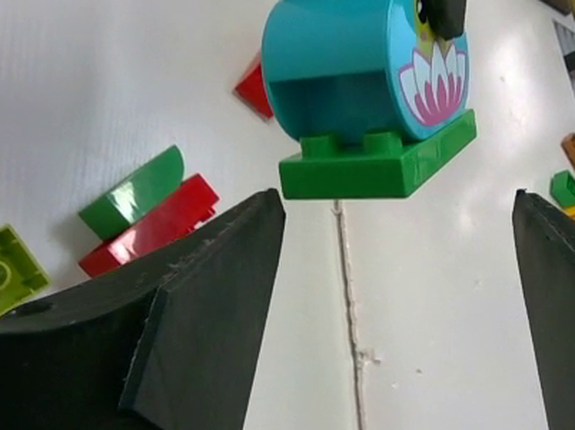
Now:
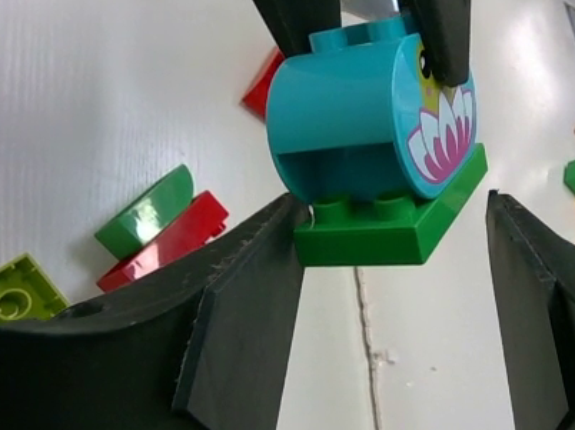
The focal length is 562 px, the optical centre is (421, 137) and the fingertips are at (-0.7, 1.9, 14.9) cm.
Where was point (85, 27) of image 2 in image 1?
[79, 4]
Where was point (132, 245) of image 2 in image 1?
[117, 225]
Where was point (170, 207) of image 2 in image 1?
[159, 189]
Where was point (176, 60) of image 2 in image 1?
[170, 44]
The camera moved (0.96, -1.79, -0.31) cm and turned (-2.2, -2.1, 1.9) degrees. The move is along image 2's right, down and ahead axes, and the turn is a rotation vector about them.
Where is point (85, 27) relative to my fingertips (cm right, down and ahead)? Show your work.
Same point in image 1: (79, 4)
Lens distortion: small
Without the rotation = (79, 4) rotated by (2.2, 2.1, -1.9) degrees = (99, -5)
Disparity in y = -5 - 27 = -32 px
Pixels from centre = -5 - 137 = -142 px
Depth = (focal length · move down - pixels from centre · move ahead) / disparity = (562 · (-1.79) - (-142) · (-0.31)) / (-32) = (-1005.98 - 44.02) / (-32) = -1050 / (-32) = 32.8 cm
Right of the camera ≈ -19.9 cm
Down from the camera ≈ -6.5 cm
From the fingertips = (right, down, depth) - fingertips = (-19.9, -6.5, 32.8) - (-0.7, 1.9, 14.9) = (-19.2, -8.4, 17.9) cm
Between the fingers? no
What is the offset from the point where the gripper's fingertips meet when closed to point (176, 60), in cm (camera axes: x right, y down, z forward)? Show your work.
Same point in image 1: (170, 44)
Lens distortion: small
Without the rotation = (170, 44) rotated by (2.2, 2.1, -1.9) degrees = (189, 31)
Disparity in y = 31 - 60 = -29 px
Pixels from centre = 31 - 137 = -106 px
Depth = (focal length · move down - pixels from centre · move ahead) / disparity = (562 · (-1.79) - (-106) · (-0.31)) / (-29) = (-1005.98 - 32.86) / (-29) = -1038.84 / (-29) = 35.8 cm
Right of the camera ≈ -15.8 cm
Down from the camera ≈ -5.0 cm
From the fingertips = (right, down, depth) - fingertips = (-15.8, -5.0, 35.8) - (-0.7, 1.9, 14.9) = (-15.1, -6.9, 20.9) cm
Between the fingers? no
